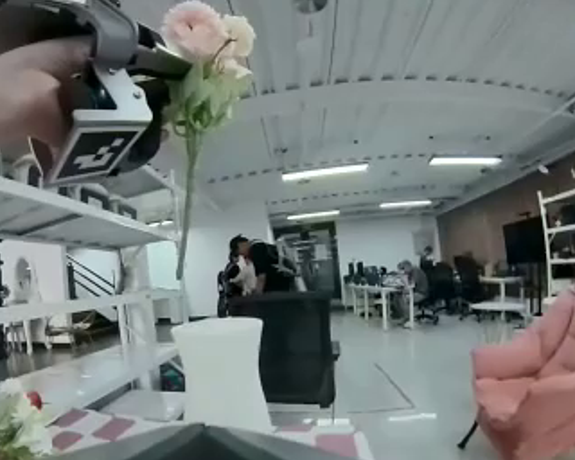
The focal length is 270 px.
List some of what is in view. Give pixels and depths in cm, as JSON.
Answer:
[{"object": "vase", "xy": [225, 372], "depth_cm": 18.0}]

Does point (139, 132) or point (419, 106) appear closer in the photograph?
point (139, 132)

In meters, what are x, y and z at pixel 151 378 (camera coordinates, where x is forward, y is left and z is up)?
(1.910, 1.143, -1.274)

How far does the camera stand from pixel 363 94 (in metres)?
2.88

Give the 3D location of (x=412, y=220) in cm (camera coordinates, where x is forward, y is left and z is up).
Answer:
(562.7, -251.2, 25.7)

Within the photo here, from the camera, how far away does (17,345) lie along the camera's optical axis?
2.62 m

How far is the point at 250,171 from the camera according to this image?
4.69 meters

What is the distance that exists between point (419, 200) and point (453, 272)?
1.58 metres

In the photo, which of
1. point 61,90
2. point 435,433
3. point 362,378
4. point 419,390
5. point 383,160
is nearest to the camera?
point 61,90

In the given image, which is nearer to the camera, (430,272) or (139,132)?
(139,132)

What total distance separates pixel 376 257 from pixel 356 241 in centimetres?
49.5

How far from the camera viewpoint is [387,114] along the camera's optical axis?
11.448 feet

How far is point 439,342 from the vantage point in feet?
11.62

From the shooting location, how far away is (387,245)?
18.010ft

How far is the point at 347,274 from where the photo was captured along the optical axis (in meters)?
5.35

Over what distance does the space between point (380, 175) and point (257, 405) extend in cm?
570.1

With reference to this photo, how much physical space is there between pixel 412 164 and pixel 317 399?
4.90 m

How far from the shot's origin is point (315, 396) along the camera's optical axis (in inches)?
47.63
